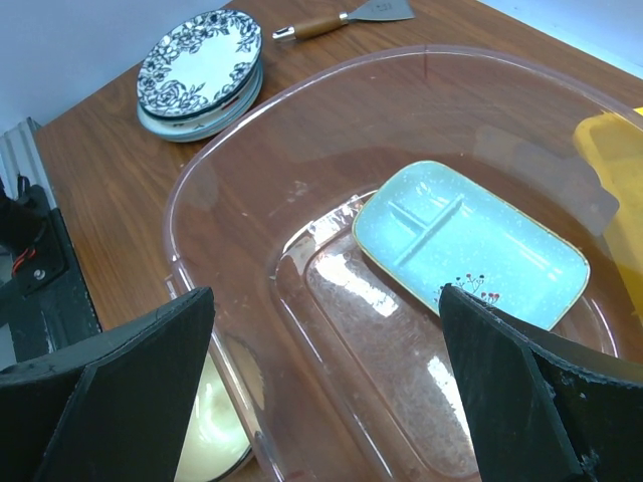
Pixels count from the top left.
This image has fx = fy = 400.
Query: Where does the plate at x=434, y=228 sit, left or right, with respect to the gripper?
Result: Right
